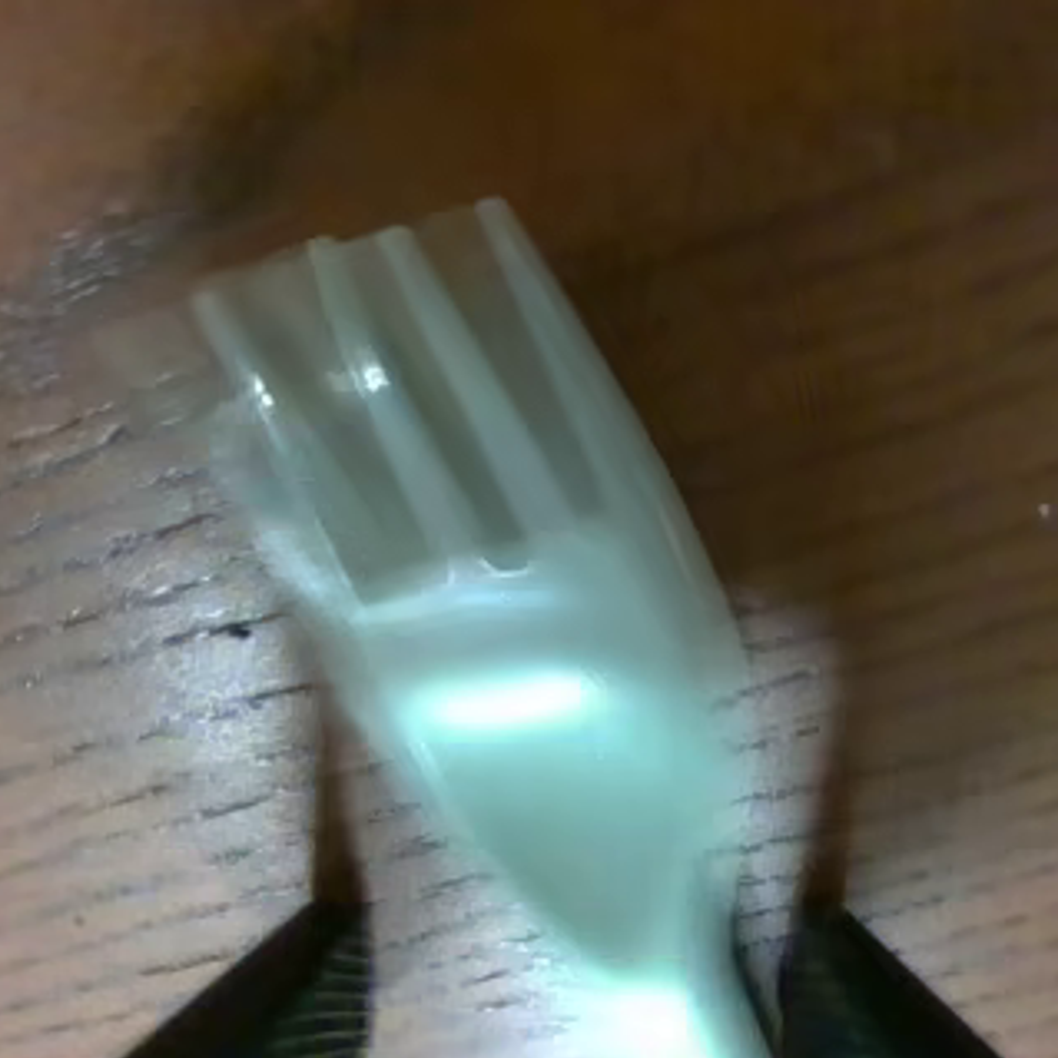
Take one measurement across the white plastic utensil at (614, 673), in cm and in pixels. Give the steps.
Real span ≈ 2.9 cm
Endpoints: (407, 783), (727, 615)
Apparent span = √((727 - 407)² + (783 - 615)²) = 361 px
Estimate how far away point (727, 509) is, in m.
0.075
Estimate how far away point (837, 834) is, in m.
0.088
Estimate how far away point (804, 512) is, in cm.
7.5
